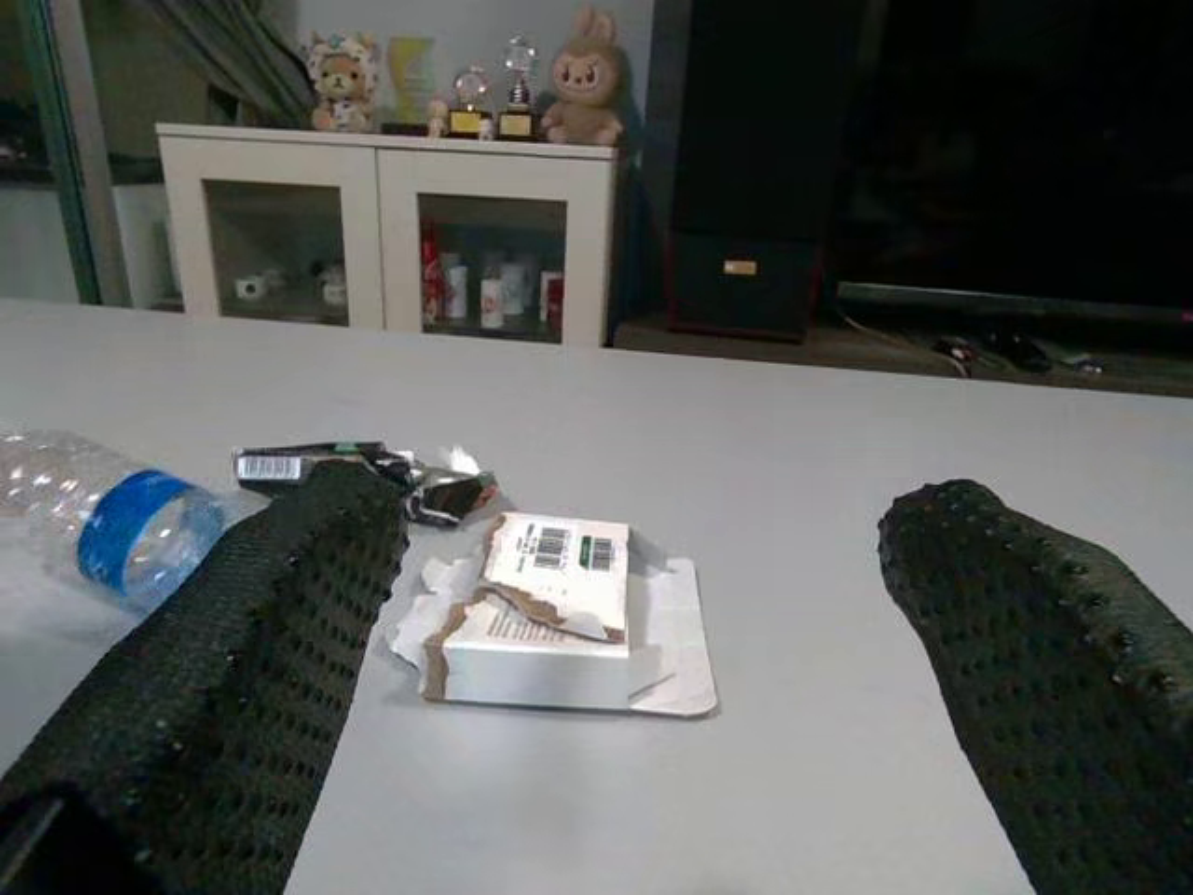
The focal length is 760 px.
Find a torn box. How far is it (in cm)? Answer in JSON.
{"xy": [569, 614], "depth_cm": 26.8}
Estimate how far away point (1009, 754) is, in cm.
7.8
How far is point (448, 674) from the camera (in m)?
0.252
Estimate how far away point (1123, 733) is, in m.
0.062
